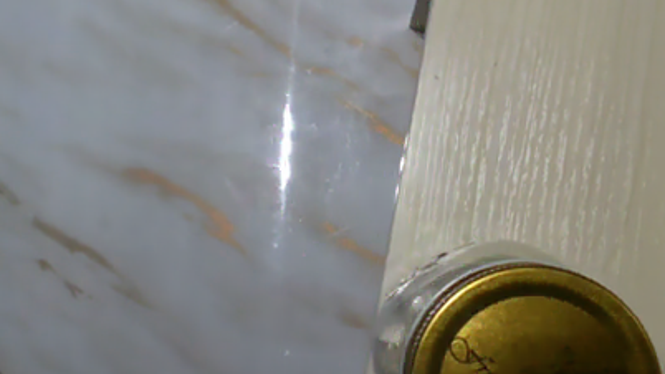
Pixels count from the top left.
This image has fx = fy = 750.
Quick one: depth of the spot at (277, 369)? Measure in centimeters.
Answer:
55.2 centimeters
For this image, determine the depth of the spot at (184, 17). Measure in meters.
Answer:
0.566 meters
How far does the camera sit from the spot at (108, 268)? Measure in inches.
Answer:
21.8 inches
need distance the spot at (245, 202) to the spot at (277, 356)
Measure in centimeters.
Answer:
11.7 centimeters
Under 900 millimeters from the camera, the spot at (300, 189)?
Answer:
yes
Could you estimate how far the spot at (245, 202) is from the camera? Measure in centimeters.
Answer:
55.8 centimeters
